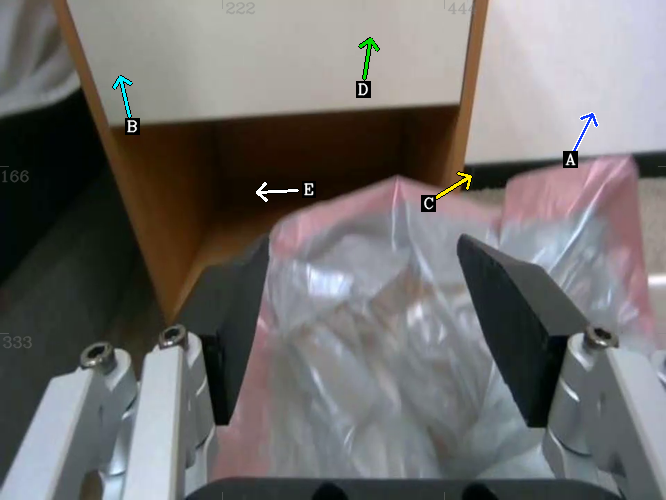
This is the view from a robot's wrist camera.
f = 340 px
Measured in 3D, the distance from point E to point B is 35.0 centimeters.
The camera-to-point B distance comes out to 32.1 centimeters.
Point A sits 70.8 centimeters from the camera.
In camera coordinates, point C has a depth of 77.9 centimeters.
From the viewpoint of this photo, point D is 30.6 centimeters away.
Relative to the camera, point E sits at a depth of 66.5 centimeters.
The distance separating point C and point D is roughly 55.0 centimeters.
